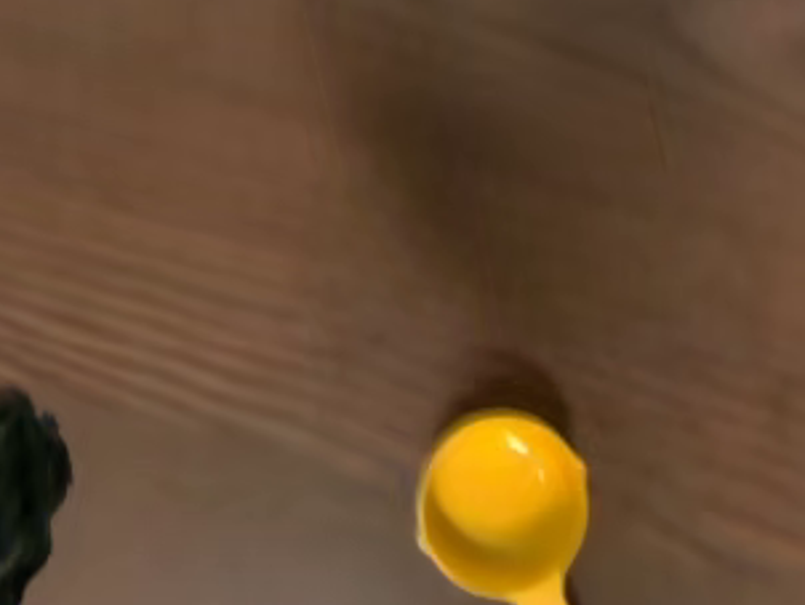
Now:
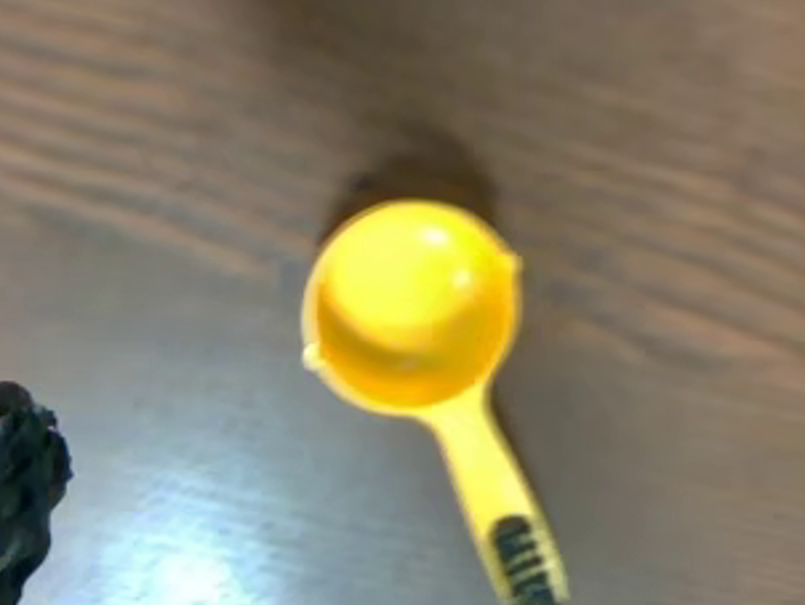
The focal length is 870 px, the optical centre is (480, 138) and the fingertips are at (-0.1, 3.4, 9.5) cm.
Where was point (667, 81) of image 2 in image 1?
[708, 320]
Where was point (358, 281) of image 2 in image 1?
[456, 480]
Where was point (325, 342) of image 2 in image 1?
[432, 533]
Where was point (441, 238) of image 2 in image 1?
[522, 445]
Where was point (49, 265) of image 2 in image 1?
[219, 463]
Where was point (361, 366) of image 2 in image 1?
[461, 555]
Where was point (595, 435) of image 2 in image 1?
out of view
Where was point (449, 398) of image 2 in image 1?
[533, 586]
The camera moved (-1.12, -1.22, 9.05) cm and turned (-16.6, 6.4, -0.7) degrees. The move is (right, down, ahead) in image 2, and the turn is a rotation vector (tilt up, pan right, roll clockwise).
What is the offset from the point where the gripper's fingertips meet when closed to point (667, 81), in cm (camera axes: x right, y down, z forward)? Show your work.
Same point in image 1: (708, 320)
Lens distortion: small
With the camera's turn undone = (708, 320) rotated by (16.6, -6.4, 0.7) degrees = (602, 66)
Parallax in x = 602 - 667 = -65 px
Pixels from centre = 602 - 480 = 122 px
Depth = (focal length * move right - pixels from centre * move ahead) / parallax = (870 * (-1.12) - 122 * 9.05) / (-65) = (-974.4 - 1104.1) / (-65) = -2078.5 / (-65) = 32.0 cm
Right of the camera = (x - centre x) * depth / focal length = (667 - 480) * 32.0 / 870 = 6.9 cm
Down from the camera = (y - centre y) * depth / focal length = (81 - 138) * 32.0 / 870 = -2.1 cm
Offset = (right, down, depth) - fingertips = (6.9, -2.1, 32.0) - (-0.1, 3.4, 9.5) = (7.0, -5.5, 22.5) cm
Between the fingers? no
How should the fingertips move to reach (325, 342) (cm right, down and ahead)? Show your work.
Same point in image 1: (432, 533)
Lens distortion: small
With the camera's turn undone = (432, 533) rotated by (16.6, -6.4, 0.7) degrees = (338, 259)
Parallax in y = 259 - 342 = -83 px
Pixels from centre = 259 - 138 = 121 px
Depth = (focal length * move down - pixels from centre * move ahead) / parallax = (870 * (-1.22) - 121 * 9.05) / (-83) = (-1061.4 - 1095.05) / (-83) = -2156.45 / (-83) = 26.0 cm
Right of the camera = (x - centre x) * depth / focal length = (325 - 480) * 26.0 / 870 = -4.6 cm
Down from the camera = (y - centre y) * depth / focal length = (342 - 138) * 26.0 / 870 = 6.1 cm
Offset = (right, down, depth) - fingertips = (-4.6, 6.1, 26.0) - (-0.1, 3.4, 9.5) = (-4.5, 2.7, 16.5) cm
Between the fingers? no
